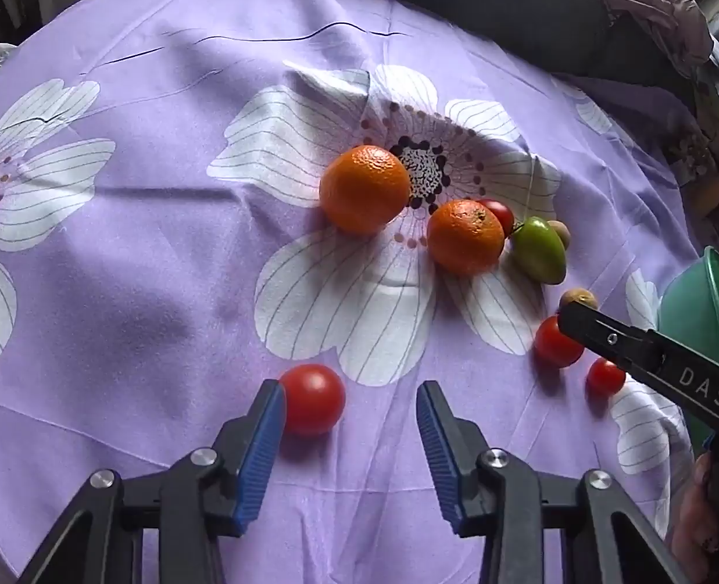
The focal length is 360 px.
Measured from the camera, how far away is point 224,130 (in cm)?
16.6

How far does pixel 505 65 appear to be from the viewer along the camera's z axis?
1.184 feet

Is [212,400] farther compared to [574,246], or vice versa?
[574,246]

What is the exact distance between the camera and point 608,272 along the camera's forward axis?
0.745 ft

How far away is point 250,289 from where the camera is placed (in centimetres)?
13.9

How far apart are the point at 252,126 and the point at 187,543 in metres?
0.177

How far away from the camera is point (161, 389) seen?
0.108 meters

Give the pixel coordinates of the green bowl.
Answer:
(716,321)

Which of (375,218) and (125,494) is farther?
(375,218)

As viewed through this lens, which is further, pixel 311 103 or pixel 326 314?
pixel 311 103

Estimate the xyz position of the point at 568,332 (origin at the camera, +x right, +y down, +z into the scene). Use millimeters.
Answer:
(109, 20, 162)

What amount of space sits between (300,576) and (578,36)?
72.6 centimetres

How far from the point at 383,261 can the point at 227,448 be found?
12.8cm

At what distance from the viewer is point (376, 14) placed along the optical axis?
0.319 meters

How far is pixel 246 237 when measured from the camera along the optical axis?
0.139 m

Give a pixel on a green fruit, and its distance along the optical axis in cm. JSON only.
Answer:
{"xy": [539, 250], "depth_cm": 19.4}

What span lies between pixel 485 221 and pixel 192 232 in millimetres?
140

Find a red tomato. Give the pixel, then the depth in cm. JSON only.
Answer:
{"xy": [311, 400], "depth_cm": 12.3}

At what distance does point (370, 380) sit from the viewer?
15.4 centimetres

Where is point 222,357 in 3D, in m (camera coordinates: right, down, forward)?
(-0.048, 0.023, 0.118)
